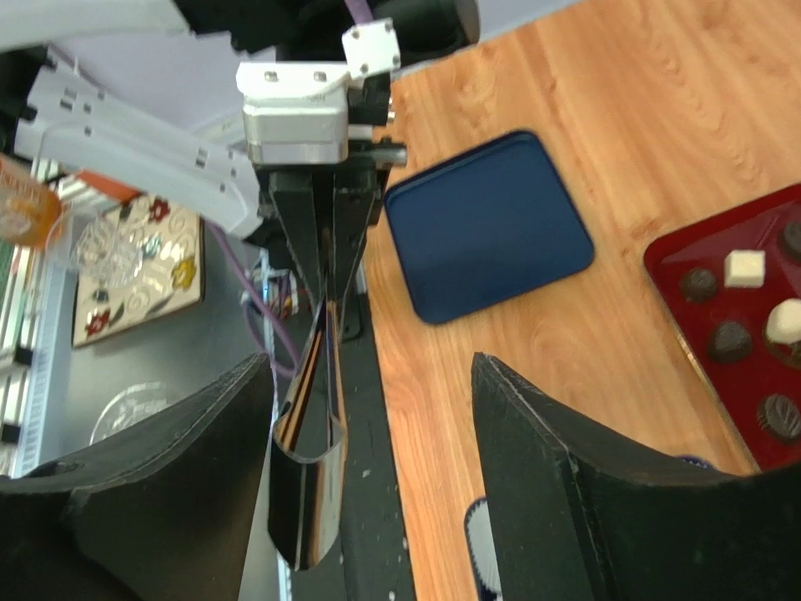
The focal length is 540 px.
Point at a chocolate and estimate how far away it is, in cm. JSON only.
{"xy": [729, 340], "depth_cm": 42.6}
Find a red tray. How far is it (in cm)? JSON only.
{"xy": [667, 269], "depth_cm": 48.3}
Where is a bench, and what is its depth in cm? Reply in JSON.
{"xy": [622, 113], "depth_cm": 56.4}
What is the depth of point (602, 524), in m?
0.06
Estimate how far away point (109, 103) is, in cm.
42.1
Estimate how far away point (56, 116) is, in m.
0.39
